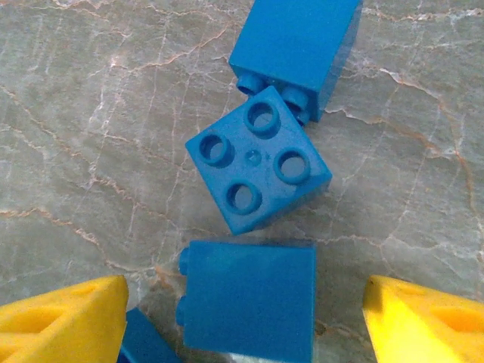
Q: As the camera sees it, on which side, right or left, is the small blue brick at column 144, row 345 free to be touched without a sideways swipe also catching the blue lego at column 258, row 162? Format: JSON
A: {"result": "left"}
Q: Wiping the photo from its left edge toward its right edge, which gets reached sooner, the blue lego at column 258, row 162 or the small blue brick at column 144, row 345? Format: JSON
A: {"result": "the small blue brick"}
